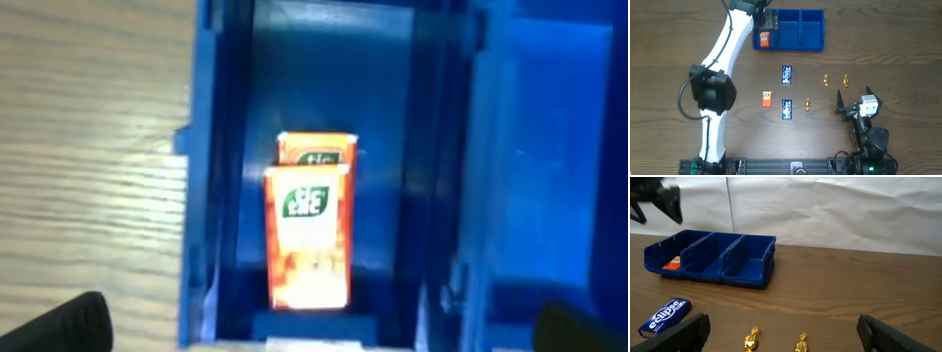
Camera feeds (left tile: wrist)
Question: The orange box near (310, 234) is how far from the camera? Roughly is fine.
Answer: Looks like 0.20 m.

